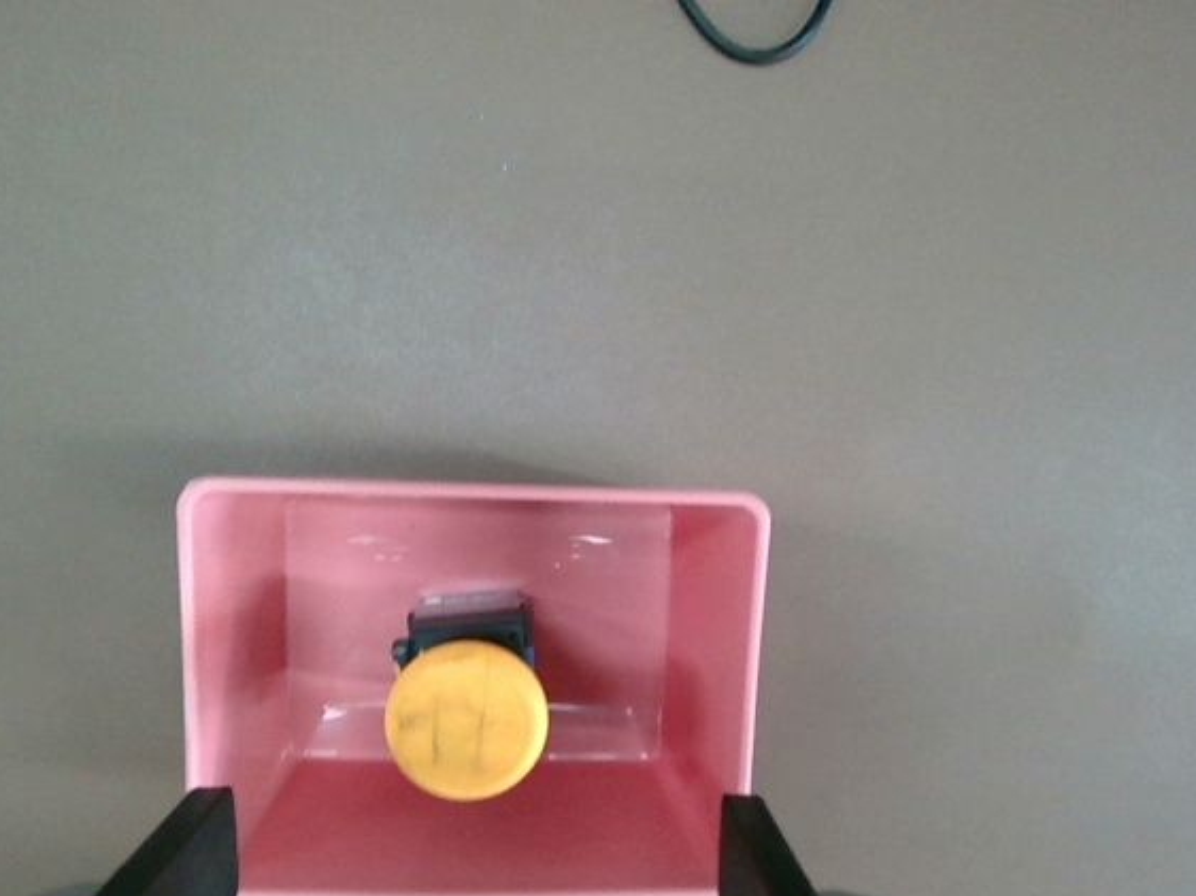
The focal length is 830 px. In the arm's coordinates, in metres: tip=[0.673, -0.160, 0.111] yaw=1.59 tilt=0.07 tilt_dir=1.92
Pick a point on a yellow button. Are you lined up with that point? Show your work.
Yellow button: pixel (469, 722)
Spot straight below the gripper: (484, 756)
Error right in the picture ≈ -0.003 m
Error up in the picture ≈ 0.008 m
Picture right, in the arm's axes = (cos(yaw), sin(yaw)) = (cos(1.59), sin(1.59)) = (-0.019, 1.000)
Picture up, in the arm's axes = (-sin(yaw), cos(yaw)) = (-1.000, -0.019)
Move = error right × picture right + error up × picture up = -0.003 × (-0.019, 1.000) + 0.008 × (-1.000, -0.019) = (-0.008, -0.003) m
New position = tip + move = (0.673, -0.160) + (-0.008, -0.003) = (0.665, -0.163) m
Length of the move = √((-0.008)² + (-0.003)²) = 0.009 m
Lined up (within 0.02 m)? 0.009 < 0.02, so yes
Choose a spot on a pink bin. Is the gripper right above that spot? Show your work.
Pink bin: pixel (216, 637)
Spot straight below the gripper: (484, 756)
Error right in the picture ≈ -0.068 m
Error up in the picture ≈ 0.024 m
Picture right, in the arm's axes = (cos(yaw), sin(yaw)) = (cos(1.59), sin(1.59)) = (-0.019, 1.000)
Picture up, in the arm's axes = (-sin(yaw), cos(yaw)) = (-1.000, -0.019)
Move = error right × picture right + error up × picture up = -0.068 × (-0.019, 1.000) + 0.024 × (-1.000, -0.019) = (-0.023, -0.068) m
New position = tip + move = (0.673, -0.160) + (-0.023, -0.068) = (0.650, -0.228) m
Length of the move = √((-0.023)² + (-0.068)²) = 0.072 m
Lined up (within 0.02 m)? 0.072 ≥ 0.02, so no
